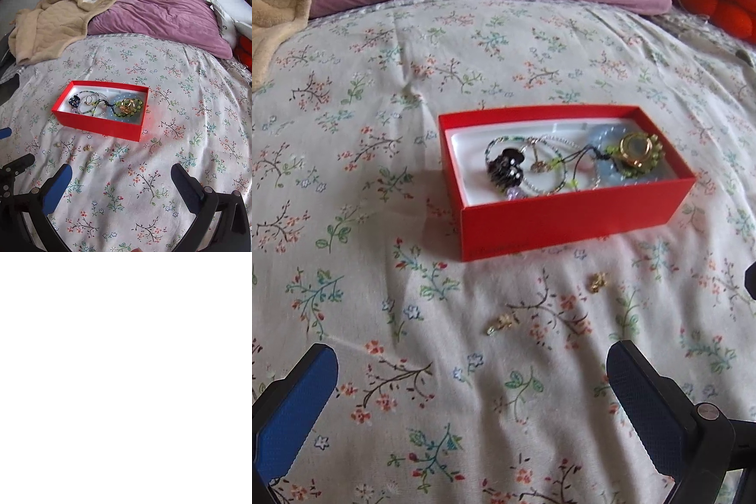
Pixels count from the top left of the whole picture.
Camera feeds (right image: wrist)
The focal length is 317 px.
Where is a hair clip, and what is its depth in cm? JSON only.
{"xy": [507, 167], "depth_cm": 19.7}
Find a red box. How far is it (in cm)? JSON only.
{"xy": [560, 221], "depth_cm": 19.8}
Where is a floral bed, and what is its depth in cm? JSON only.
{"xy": [258, 225], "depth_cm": 22.8}
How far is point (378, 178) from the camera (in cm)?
24.8
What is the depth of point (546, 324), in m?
0.193
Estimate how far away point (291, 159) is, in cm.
26.4
